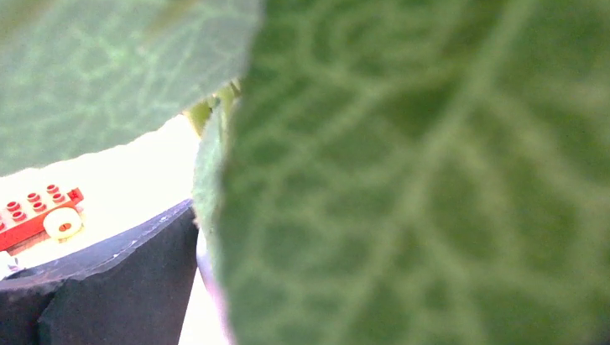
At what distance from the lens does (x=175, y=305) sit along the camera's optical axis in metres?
0.120

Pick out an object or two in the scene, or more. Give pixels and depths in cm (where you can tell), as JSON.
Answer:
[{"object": "leaf", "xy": [435, 175]}, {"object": "red brick", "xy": [23, 217], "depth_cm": 32.4}]

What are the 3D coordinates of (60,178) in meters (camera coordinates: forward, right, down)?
(0.400, -0.267, 0.006)

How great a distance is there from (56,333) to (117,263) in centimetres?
2.1

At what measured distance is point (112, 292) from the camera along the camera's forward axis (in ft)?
0.277

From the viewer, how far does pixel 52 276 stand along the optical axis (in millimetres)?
74

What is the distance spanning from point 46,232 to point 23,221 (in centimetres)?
2.6

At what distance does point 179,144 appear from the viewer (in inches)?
17.70

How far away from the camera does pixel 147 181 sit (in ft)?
1.320

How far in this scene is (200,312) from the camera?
30.0cm

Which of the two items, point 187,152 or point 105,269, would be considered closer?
point 105,269

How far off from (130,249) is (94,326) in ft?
0.067

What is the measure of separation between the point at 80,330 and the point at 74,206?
329mm

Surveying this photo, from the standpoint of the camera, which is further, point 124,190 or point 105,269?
point 124,190

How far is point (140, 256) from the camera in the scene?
0.317 feet

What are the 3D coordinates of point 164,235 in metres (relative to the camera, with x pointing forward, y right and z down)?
(0.111, -0.043, 0.019)

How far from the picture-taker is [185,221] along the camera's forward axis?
127 mm
